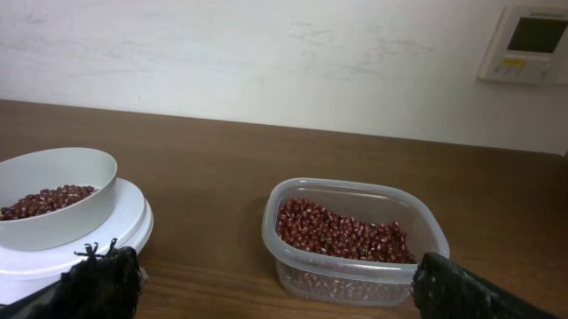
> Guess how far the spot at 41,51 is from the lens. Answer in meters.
About 0.592 meters.
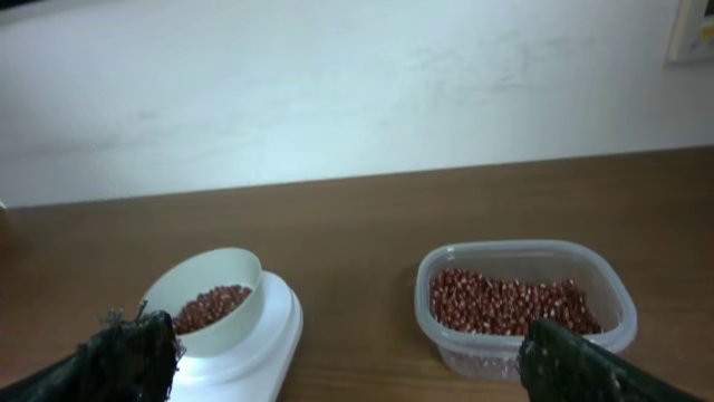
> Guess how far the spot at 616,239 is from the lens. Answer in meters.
About 0.430 meters.
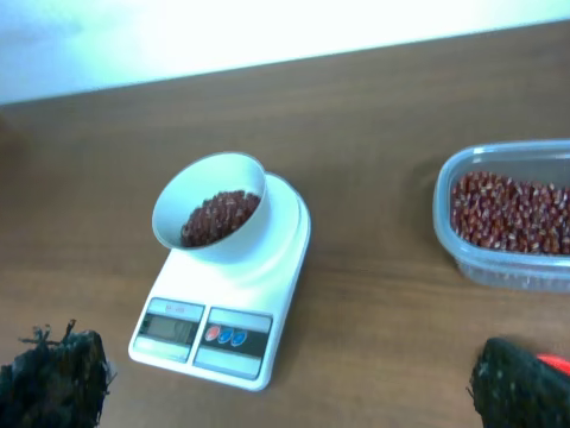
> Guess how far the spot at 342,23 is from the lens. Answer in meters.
About 0.590 meters.
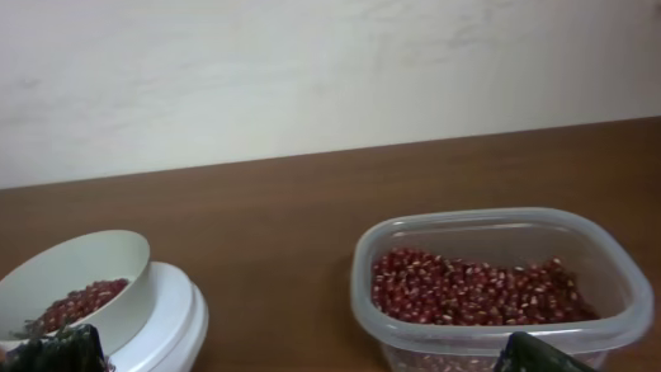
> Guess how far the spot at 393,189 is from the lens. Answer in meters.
About 0.506 meters.
